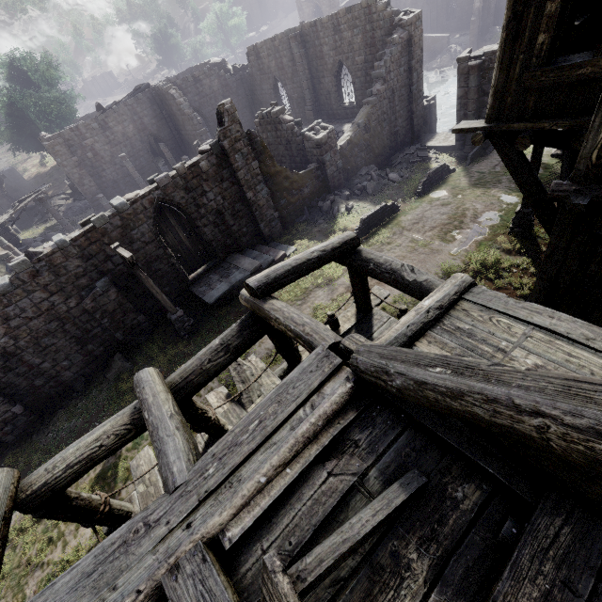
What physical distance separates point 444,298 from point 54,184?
5108 cm

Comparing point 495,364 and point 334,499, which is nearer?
point 495,364

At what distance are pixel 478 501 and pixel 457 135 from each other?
23.4 meters

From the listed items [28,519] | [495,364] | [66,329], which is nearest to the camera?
[495,364]

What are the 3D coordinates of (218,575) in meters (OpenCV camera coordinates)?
(-0.67, 2.22, 2.44)

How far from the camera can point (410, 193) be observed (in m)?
17.6

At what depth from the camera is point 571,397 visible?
1.52m

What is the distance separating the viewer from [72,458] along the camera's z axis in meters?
4.43

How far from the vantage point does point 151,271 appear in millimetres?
13711

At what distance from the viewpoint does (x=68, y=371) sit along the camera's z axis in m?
12.7

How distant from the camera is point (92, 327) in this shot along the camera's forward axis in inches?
504

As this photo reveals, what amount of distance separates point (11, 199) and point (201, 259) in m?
26.9

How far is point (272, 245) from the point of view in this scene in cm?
1689

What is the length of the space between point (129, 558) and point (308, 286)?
1117 cm

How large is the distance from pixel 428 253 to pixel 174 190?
11262 mm

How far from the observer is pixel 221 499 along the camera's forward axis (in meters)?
2.78

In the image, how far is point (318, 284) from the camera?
43.0 feet

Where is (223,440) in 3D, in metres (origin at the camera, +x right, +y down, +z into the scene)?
(-0.83, 1.49, 3.21)

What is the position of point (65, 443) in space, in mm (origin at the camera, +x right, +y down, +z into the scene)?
(-8801, 5322, 11242)

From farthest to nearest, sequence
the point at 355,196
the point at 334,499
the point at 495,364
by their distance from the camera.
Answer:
the point at 355,196
the point at 334,499
the point at 495,364

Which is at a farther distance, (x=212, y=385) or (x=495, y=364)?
(x=212, y=385)

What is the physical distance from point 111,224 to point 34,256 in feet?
9.04

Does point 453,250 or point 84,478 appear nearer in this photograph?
point 84,478
